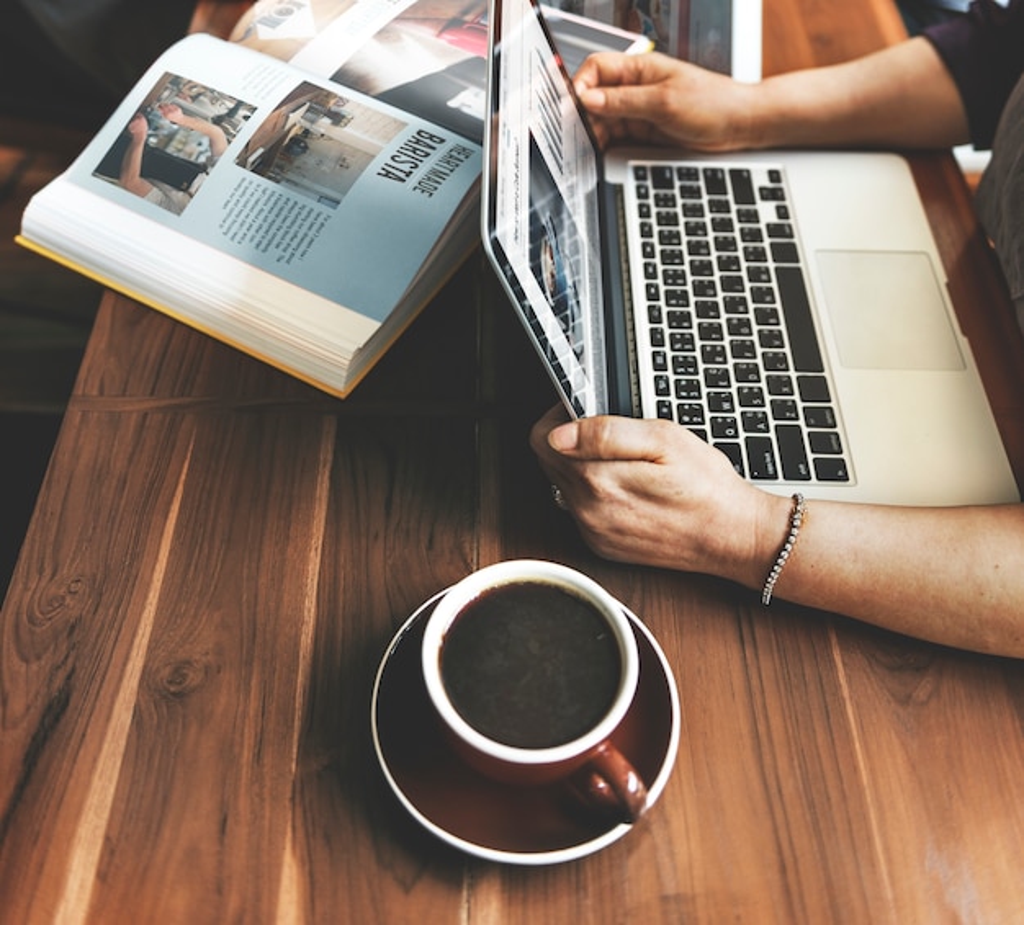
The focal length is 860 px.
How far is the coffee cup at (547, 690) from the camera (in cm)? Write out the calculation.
Edges: (534, 560), (534, 783)
Physical size ≈ 12.1 cm
Size in pixels = 783 − 560 = 223 px
Distance from the camera = focal length × physical size ÷ size in pixels = 860 × 12.1 ÷ 223 = 46.7 cm
